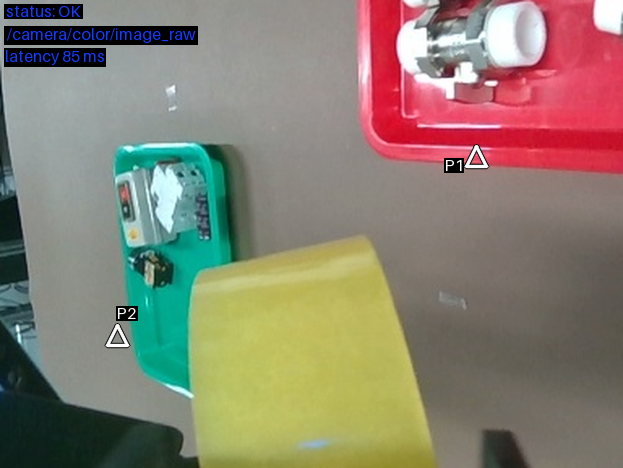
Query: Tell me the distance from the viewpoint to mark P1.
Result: Roughly 44.3 cm.
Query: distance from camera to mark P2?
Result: Roughly 106.6 cm.
